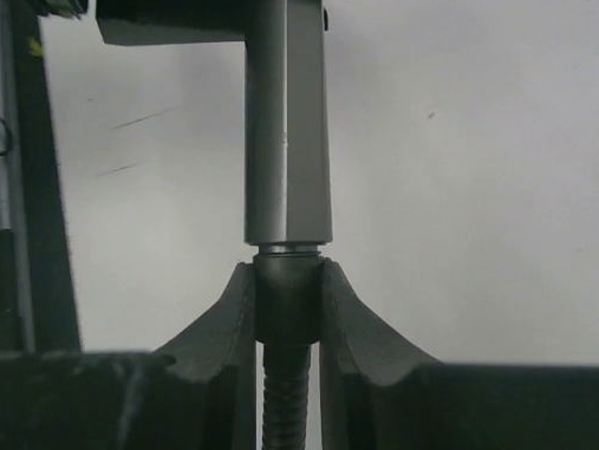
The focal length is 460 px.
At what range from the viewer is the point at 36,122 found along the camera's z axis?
1.184 feet

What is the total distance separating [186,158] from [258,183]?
0.687 ft

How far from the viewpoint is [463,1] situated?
383 millimetres

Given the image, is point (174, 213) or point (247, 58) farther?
point (174, 213)

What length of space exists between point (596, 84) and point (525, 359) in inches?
8.59

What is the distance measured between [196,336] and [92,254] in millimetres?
239

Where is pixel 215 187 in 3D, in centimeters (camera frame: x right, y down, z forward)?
(-5.8, -2.7, 31.5)

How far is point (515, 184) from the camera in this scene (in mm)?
303

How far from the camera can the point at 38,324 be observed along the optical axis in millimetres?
287

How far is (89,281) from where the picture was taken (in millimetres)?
289

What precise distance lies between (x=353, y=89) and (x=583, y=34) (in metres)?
0.190

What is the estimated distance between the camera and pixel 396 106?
0.337m

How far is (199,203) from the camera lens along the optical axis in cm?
31.0

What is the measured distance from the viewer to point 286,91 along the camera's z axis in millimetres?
130

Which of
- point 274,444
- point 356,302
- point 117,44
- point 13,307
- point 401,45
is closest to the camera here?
point 356,302

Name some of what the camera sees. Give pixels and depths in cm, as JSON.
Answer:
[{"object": "hose fitting", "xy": [288, 298], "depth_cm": 12.8}, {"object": "shower head handle", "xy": [288, 131], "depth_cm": 13.1}]

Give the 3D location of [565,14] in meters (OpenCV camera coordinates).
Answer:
(0.217, -0.172, 0.370)

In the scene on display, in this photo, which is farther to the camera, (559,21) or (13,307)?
(559,21)
